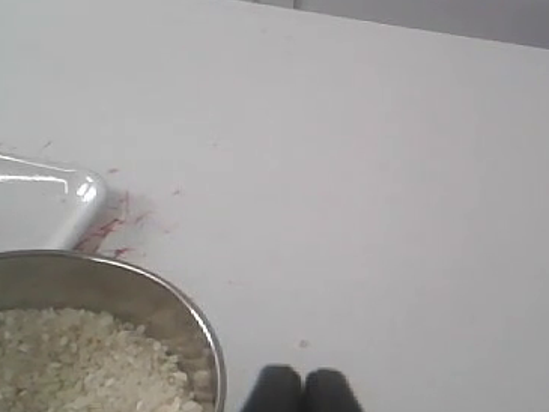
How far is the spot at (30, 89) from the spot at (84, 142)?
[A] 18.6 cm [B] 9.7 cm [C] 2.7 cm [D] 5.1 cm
[B]
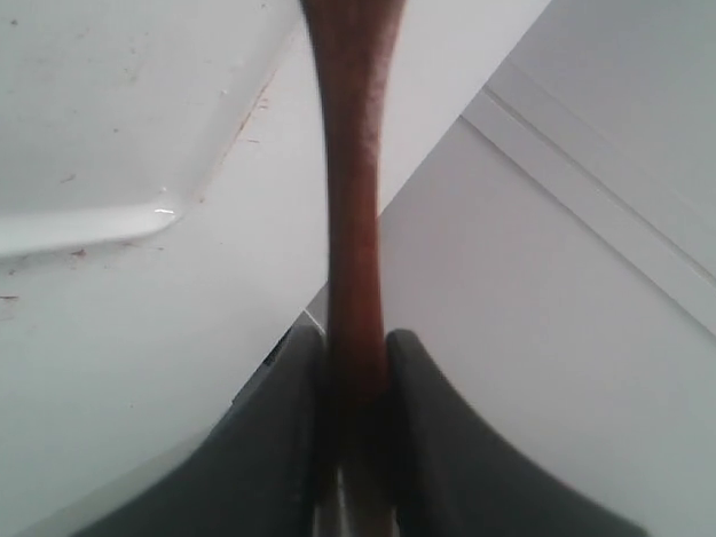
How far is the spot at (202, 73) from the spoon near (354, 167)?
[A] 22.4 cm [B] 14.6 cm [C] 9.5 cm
[A]
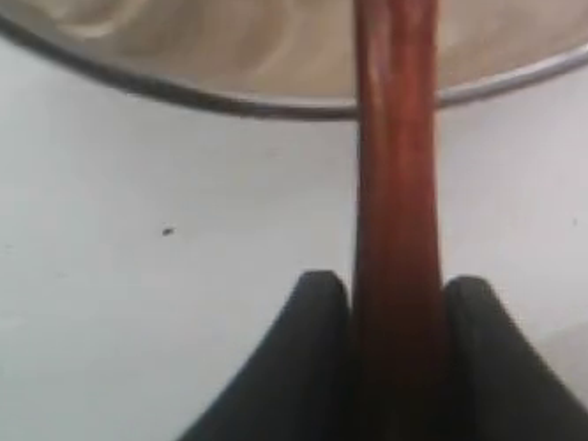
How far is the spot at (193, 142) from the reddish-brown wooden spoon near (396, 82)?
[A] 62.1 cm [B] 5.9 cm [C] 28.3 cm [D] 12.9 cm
[D]
